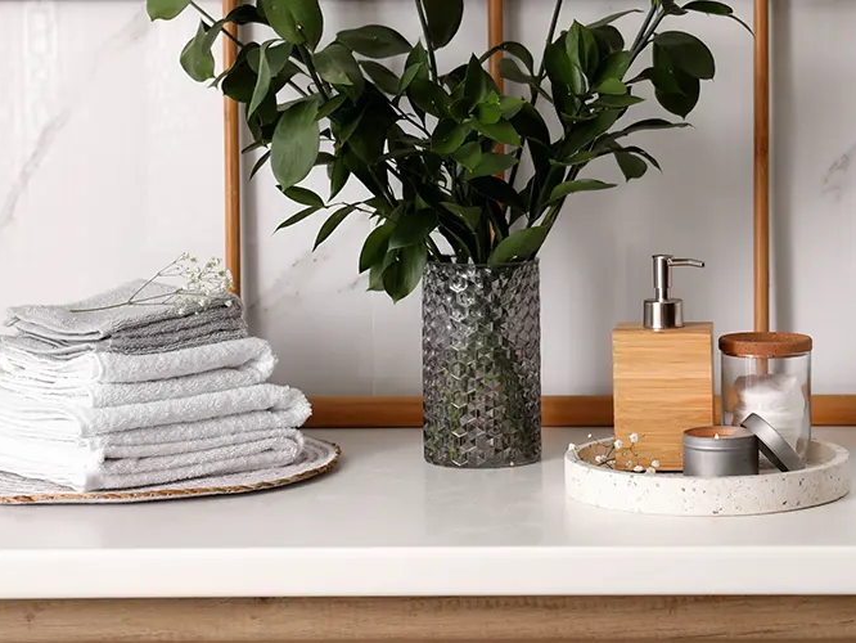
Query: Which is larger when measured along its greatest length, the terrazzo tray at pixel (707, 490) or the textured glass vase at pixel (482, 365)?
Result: The terrazzo tray, in real size.
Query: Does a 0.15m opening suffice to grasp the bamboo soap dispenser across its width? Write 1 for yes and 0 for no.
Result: 1
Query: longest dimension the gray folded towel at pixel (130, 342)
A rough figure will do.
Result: Somewhere around 0.2m.
